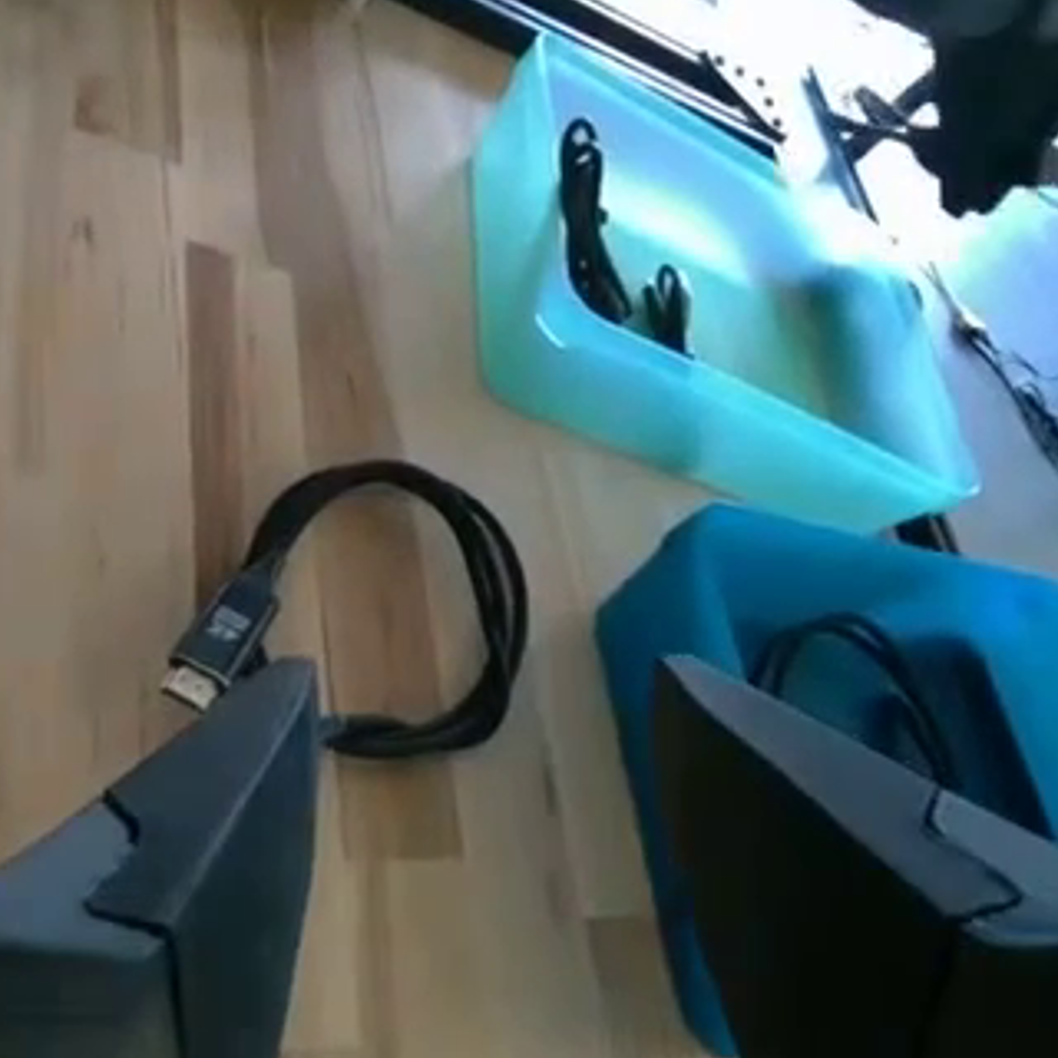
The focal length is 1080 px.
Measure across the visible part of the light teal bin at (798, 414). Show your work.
Actual span ≈ 28.1 cm
Edge pixels: (474, 185), (978, 478)
Apparent span = √((978 − 474)² + (478 − 185)²) = 583 px
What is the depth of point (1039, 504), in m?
2.738
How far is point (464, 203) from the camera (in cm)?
51.9
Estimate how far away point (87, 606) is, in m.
0.315
